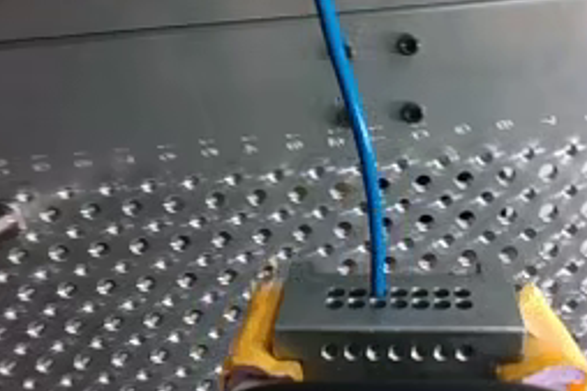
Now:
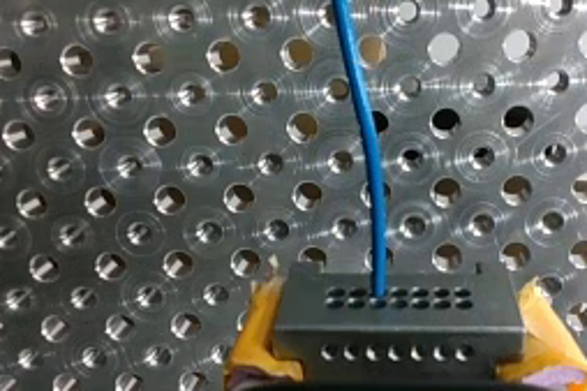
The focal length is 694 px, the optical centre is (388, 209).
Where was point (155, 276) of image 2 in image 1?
hidden
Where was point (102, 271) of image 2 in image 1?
[229, 316]
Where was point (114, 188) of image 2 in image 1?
[236, 268]
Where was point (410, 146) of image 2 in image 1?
[406, 237]
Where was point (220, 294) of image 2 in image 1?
hidden
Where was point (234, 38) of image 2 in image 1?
[304, 183]
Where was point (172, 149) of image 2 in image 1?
[269, 245]
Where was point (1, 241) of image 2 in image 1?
[169, 302]
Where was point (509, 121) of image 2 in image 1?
[462, 218]
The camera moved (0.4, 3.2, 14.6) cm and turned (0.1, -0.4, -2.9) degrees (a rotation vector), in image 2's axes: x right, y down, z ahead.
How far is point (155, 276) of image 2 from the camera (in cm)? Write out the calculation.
Same point in image 1: hidden, so can't triangulate
Depth by eye ≈ 20.9 cm
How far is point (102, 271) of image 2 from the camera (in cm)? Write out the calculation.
Same point in image 1: (229, 316)
Lens distortion: small
Corrected for the turn = (229, 316) rotated by (-0.1, 0.4, 2.9) degrees = (229, 309)
Parallax in x = 229 - 102 = 127 px
Pixels from centre = 229 - 388 = -159 px
Depth = (focal length × move right - pixels from centre × move ahead) / parallax = (694 × 0.4 - (-159) × 14.6) / 127 = (277.6 - (-2321.4)) / 127 = 2599 / 127 = 20.5 cm
